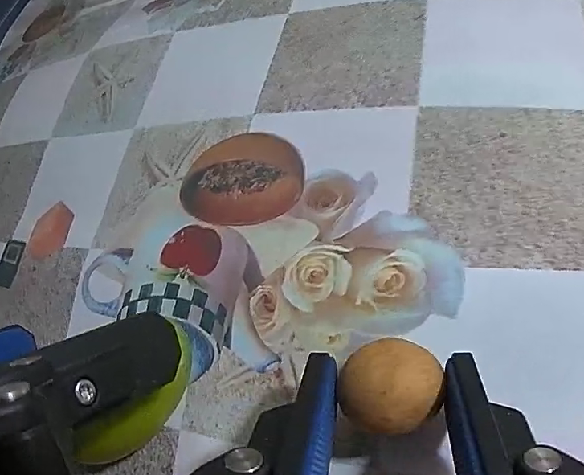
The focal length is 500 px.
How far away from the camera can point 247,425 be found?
0.144m

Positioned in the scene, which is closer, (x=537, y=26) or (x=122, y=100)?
(x=537, y=26)

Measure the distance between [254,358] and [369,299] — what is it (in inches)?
1.61

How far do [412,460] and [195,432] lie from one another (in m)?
0.070

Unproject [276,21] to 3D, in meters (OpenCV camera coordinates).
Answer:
(-0.010, -0.103, 0.221)

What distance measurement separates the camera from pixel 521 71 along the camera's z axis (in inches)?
6.31

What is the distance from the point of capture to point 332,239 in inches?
6.31

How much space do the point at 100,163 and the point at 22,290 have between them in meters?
0.071

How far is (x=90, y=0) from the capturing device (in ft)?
1.089

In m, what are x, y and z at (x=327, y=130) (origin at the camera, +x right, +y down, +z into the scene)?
(0.013, -0.040, 0.180)

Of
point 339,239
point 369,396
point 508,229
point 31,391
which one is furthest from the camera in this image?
point 339,239

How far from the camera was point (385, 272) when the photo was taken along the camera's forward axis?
0.486ft

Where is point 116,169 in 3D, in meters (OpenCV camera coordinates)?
(-0.082, -0.031, 0.217)

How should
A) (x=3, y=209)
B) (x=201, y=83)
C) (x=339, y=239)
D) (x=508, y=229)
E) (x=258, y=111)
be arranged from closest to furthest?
(x=508, y=229)
(x=339, y=239)
(x=258, y=111)
(x=201, y=83)
(x=3, y=209)

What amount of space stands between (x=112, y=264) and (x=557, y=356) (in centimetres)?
16.5

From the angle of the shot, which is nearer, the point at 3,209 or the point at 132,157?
the point at 132,157

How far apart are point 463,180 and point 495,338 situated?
0.053 meters

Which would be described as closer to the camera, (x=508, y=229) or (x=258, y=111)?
(x=508, y=229)

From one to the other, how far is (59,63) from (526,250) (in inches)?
11.83

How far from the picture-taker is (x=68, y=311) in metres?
0.193

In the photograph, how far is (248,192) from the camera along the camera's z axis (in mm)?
182

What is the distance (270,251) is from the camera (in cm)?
16.7

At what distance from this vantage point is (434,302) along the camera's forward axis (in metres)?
0.139
